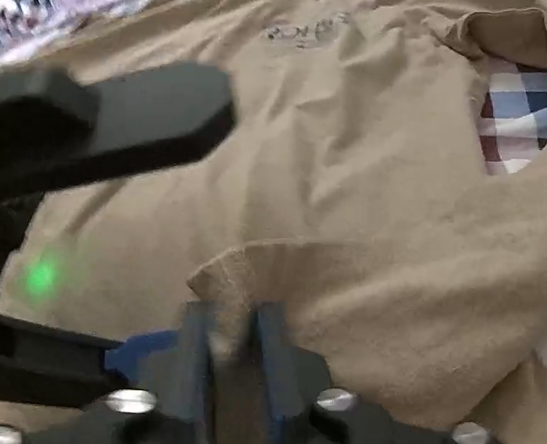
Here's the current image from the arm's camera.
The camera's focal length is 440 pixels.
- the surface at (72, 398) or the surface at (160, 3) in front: the surface at (72, 398)
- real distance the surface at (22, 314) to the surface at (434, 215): 20.7 centimeters
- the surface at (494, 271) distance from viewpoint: 12.2 centimeters
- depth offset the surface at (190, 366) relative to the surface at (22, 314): -11.3 centimeters
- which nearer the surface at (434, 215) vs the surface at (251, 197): the surface at (434, 215)
